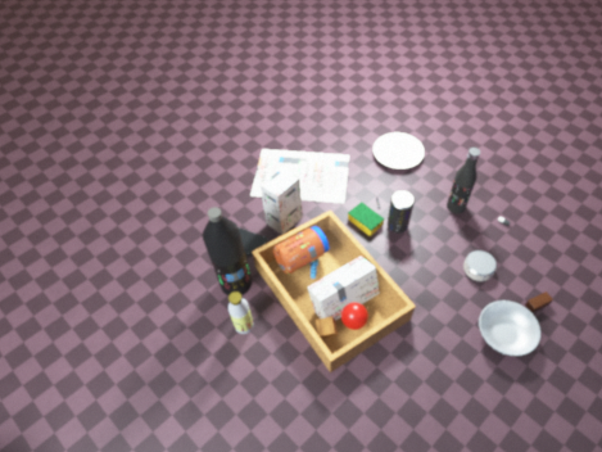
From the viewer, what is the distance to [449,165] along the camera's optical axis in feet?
5.175

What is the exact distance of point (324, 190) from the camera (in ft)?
5.025

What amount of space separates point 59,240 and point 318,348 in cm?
85.6

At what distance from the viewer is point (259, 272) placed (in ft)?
4.435

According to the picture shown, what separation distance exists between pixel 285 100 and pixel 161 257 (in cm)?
77.5

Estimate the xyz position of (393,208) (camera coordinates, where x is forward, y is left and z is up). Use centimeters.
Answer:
(134.1, -26.2, 4.9)

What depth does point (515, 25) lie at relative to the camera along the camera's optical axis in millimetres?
2069

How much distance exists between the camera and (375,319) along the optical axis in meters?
1.243

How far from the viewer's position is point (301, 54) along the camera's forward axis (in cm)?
198.9

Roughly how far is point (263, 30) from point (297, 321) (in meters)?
1.406

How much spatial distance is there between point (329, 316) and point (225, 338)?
0.277 meters

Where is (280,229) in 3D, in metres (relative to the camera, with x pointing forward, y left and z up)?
(1.414, 0.060, -0.010)

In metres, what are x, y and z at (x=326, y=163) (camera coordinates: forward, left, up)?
(1.605, -0.087, 0.207)

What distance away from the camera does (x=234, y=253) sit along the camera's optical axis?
1161 mm

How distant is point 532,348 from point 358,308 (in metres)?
0.439

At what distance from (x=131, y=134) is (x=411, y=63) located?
1.104 m

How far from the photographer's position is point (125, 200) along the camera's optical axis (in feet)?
5.060

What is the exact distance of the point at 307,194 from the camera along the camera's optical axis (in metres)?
1.525

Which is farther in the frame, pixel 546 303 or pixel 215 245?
pixel 546 303
